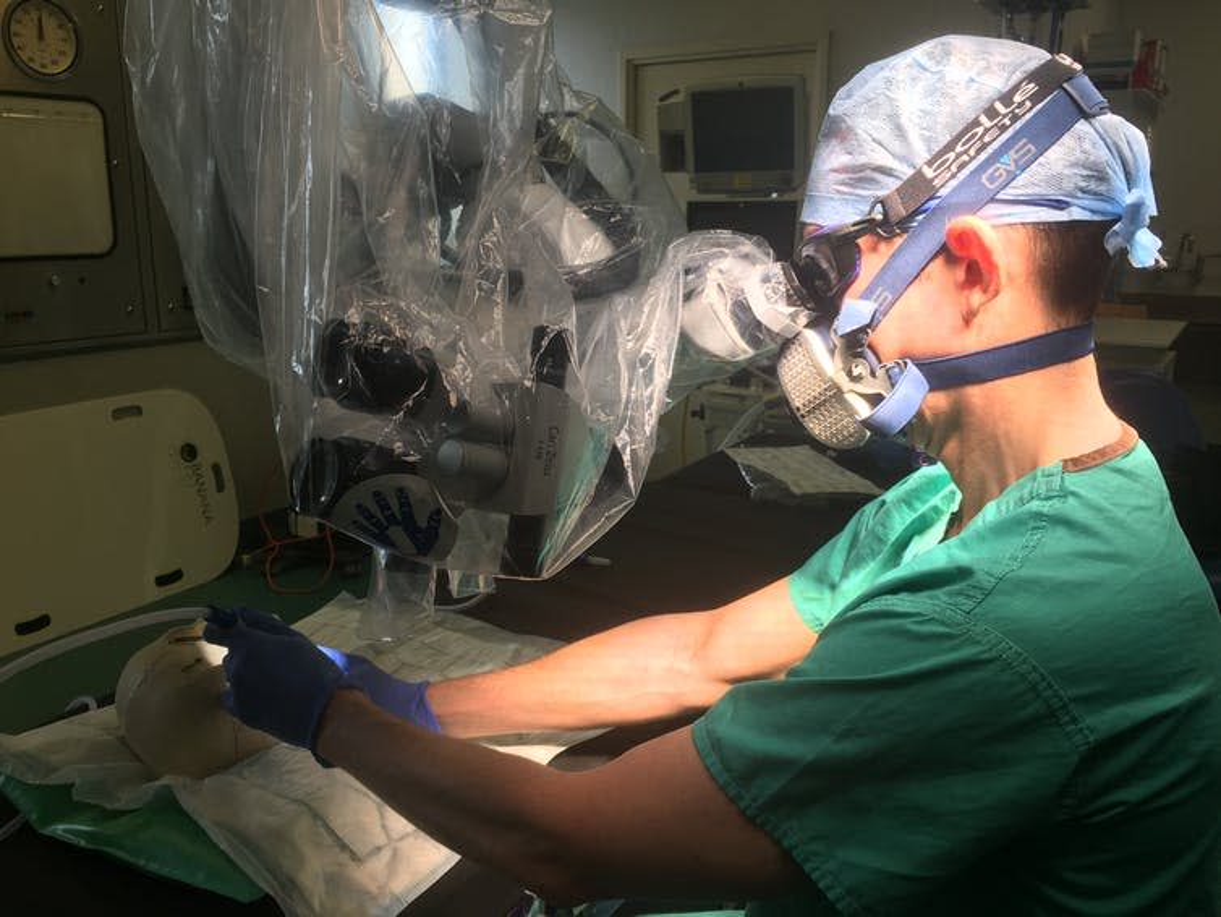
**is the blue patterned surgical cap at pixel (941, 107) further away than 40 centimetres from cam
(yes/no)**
Yes.

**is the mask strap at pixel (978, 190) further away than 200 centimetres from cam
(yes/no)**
No.

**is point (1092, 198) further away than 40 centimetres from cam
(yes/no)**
Yes.

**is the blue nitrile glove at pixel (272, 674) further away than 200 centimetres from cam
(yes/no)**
No.

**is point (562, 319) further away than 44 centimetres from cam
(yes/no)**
Yes.

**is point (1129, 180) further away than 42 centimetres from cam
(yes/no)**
Yes.

